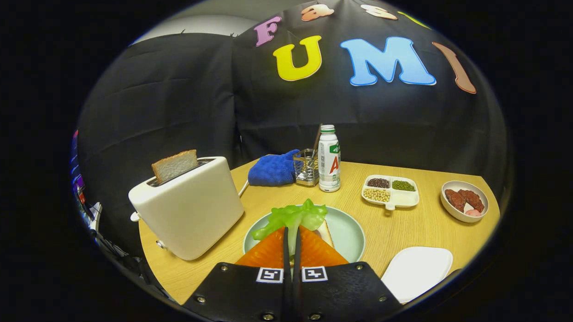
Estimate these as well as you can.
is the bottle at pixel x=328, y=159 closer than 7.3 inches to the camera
no
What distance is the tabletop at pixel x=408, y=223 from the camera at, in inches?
8.4 inches, roughly.
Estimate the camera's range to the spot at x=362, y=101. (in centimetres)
Around 49.5 centimetres.
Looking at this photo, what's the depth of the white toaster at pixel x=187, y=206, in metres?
Estimated at 0.198 metres.
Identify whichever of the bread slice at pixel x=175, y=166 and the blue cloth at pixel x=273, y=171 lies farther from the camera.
The more distant is the blue cloth.
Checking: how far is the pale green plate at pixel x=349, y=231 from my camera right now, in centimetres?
Estimated at 23.3 centimetres.
